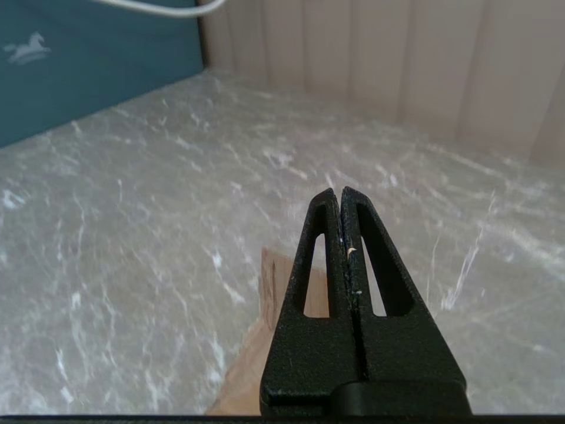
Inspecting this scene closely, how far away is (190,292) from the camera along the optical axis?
0.281m

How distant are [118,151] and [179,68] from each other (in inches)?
9.25

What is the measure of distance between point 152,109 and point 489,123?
429mm

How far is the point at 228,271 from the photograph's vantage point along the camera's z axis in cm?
29.4

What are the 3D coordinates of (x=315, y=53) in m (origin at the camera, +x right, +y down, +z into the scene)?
(0.045, -0.210, 0.506)

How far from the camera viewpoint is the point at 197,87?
0.597 meters

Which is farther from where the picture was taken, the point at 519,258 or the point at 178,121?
the point at 178,121

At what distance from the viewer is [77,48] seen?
1.626ft

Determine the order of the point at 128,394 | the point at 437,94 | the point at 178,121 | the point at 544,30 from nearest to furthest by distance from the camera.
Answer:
1. the point at 128,394
2. the point at 544,30
3. the point at 437,94
4. the point at 178,121

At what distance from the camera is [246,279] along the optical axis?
28.7 centimetres

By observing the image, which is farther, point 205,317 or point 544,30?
point 544,30

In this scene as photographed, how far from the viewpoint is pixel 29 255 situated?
0.323m

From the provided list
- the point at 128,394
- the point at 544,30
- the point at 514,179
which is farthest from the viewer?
the point at 514,179

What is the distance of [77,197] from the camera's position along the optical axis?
38.3 centimetres

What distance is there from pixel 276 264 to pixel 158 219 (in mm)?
123

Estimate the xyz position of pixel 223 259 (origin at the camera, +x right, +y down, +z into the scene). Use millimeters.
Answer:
(-46, 38, 305)

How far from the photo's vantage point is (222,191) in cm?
37.7

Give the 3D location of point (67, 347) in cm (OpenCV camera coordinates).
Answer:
(-13.7, 8.7, 25.2)

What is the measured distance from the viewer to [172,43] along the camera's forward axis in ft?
1.944

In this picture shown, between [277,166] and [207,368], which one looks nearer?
[207,368]

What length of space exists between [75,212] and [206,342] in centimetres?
20.1

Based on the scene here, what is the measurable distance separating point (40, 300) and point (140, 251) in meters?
0.074

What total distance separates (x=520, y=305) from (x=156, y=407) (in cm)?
24.1
